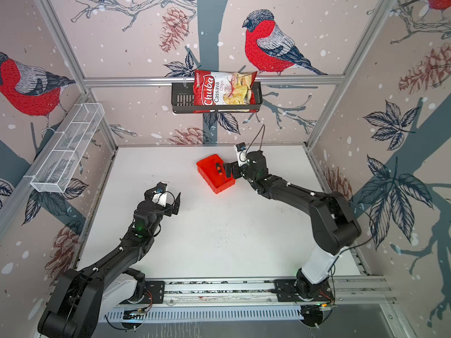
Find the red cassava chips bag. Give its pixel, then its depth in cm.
(211, 88), 89.1 cm
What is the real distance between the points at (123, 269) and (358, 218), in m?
0.96
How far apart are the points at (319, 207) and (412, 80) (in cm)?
55.1
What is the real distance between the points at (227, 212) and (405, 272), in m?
0.64
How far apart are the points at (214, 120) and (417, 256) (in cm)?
96.4
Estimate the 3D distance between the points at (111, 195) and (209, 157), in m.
0.54
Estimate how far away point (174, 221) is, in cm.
93.1
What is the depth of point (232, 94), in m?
0.89
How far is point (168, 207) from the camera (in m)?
0.76
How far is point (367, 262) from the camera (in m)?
0.85
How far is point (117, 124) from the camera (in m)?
1.16
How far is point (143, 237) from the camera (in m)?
0.65
